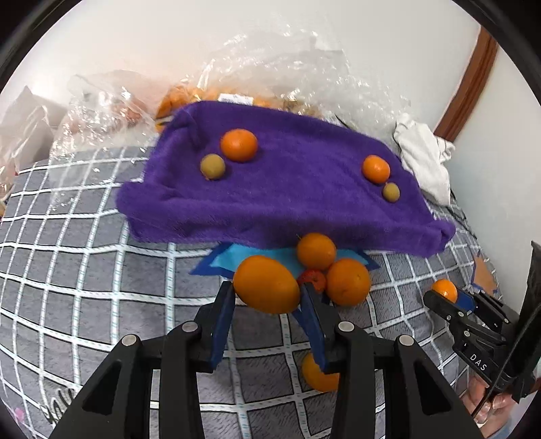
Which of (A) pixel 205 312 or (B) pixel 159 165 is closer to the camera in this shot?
(A) pixel 205 312

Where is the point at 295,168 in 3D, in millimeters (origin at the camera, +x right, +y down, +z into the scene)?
(34, -81, 243)

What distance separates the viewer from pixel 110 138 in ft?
0.62

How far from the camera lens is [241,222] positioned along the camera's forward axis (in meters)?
0.15

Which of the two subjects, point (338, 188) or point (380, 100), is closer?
point (338, 188)

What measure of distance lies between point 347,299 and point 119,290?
0.562 ft

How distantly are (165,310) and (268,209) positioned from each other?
0.10m

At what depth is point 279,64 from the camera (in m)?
0.29

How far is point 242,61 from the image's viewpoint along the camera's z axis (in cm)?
27.0

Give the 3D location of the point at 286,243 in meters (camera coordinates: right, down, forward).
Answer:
(0.016, 0.008, 0.172)

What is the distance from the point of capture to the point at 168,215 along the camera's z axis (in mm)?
131

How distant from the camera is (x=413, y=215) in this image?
0.805ft

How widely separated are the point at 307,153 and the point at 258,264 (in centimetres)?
21.3

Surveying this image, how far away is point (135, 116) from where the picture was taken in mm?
201

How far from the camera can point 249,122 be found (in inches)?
10.46

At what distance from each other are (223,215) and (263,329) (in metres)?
0.09

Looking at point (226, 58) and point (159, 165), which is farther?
point (226, 58)

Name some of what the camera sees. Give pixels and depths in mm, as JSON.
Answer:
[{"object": "orange", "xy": [266, 284], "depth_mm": 106}, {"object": "purple towel", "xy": [287, 188], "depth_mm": 218}]
